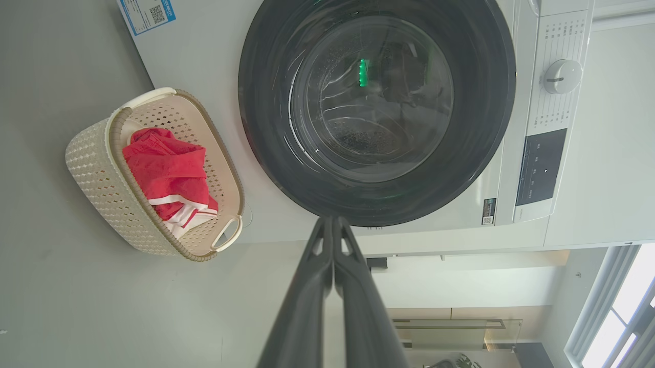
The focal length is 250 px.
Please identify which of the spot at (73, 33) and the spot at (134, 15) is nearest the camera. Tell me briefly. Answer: The closer one is the spot at (73, 33).
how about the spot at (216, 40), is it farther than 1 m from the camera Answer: no
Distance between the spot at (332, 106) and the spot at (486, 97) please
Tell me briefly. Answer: Approximately 0.277 m.
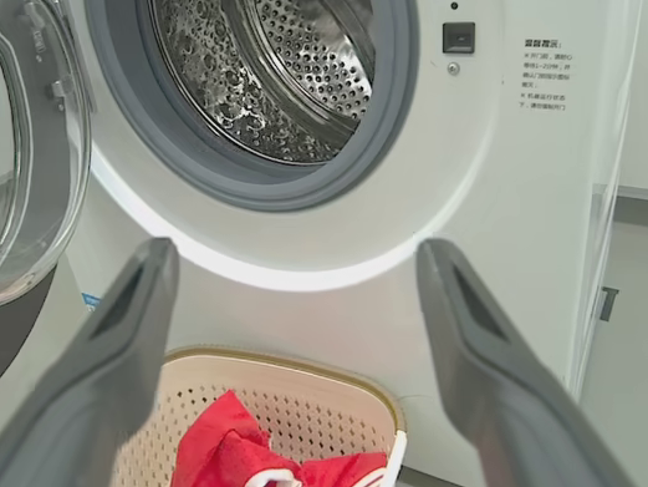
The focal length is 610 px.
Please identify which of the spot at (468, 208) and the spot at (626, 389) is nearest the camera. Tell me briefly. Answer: The closer one is the spot at (468, 208).
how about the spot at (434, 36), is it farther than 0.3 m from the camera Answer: yes
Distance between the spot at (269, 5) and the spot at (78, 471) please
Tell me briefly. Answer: Approximately 0.489 m.
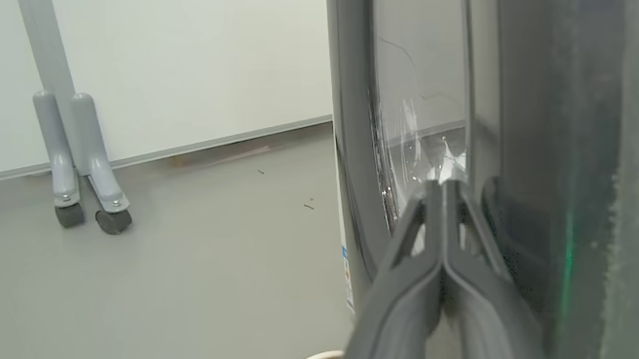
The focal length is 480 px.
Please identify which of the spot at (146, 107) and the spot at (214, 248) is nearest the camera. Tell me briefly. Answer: The closer one is the spot at (214, 248).
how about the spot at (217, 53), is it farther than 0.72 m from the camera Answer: yes
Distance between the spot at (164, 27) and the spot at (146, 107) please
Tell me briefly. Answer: Approximately 0.180 m.
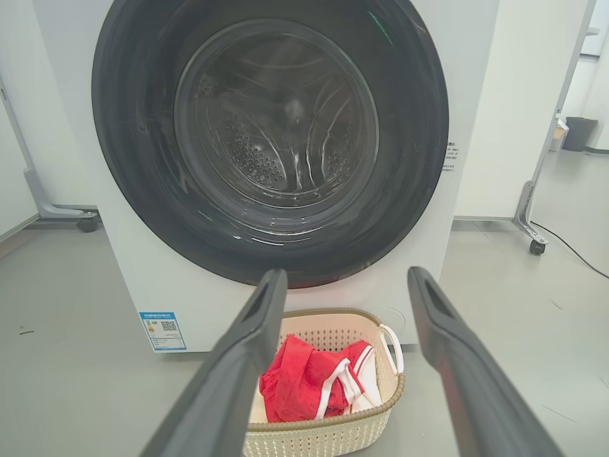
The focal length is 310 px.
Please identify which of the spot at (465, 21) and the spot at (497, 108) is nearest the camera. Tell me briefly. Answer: The closer one is the spot at (465, 21).
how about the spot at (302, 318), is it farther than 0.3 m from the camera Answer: yes
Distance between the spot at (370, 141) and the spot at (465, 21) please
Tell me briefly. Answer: Approximately 0.199 m.
